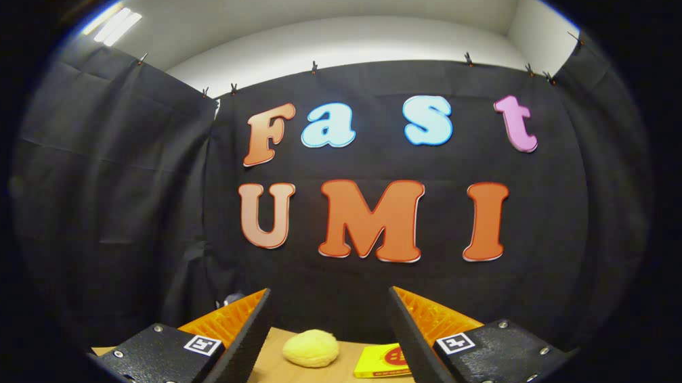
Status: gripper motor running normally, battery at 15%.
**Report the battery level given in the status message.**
15%

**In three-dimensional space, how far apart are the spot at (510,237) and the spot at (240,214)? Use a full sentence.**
distance from the spot at (510,237) to the spot at (240,214) is roughly 1.210 m

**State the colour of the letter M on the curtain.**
Orange

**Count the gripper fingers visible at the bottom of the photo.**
Two

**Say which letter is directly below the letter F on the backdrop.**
The letter U is below the letter F.

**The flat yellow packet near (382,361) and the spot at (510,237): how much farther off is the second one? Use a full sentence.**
Along the optical axis, the spot at (510,237) is offset behind the flat yellow packet near (382,361) by 0.188 m.

